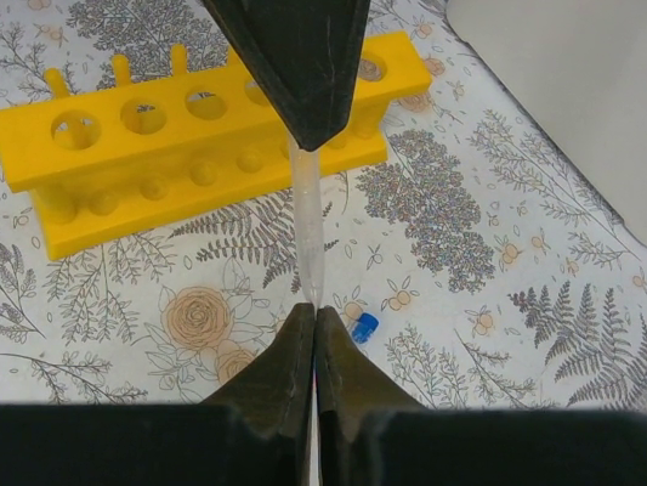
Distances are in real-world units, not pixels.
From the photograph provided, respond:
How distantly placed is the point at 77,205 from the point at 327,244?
0.16 metres

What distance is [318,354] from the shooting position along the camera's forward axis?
0.11 metres

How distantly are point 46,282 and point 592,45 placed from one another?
1.248 ft

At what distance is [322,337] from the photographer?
4.55 inches

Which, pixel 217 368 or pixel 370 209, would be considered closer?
pixel 217 368

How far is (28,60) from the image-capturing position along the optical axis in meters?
0.35

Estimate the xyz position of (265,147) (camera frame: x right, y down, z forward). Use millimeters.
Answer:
(-37, -60, 332)

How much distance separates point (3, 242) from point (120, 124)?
0.12 m

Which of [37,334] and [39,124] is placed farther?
[37,334]

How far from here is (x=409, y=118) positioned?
0.41 metres

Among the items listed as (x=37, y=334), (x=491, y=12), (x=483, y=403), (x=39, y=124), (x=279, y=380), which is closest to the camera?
(x=279, y=380)

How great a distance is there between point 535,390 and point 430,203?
14.7cm

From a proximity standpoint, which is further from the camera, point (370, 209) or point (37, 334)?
point (370, 209)

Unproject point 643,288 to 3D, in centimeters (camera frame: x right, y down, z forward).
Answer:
(24.7, 3.5, 40.3)

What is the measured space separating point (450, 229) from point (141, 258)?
0.21 metres

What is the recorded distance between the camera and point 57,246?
0.986ft

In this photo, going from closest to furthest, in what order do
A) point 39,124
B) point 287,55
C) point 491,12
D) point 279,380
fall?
point 279,380, point 287,55, point 39,124, point 491,12

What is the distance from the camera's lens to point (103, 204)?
31.3cm

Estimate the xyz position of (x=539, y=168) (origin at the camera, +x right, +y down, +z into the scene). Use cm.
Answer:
(17.2, -5.9, 42.1)

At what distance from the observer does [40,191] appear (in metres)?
0.27

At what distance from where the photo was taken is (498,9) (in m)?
0.40

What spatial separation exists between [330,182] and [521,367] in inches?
7.16

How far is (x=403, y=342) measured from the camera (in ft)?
1.12
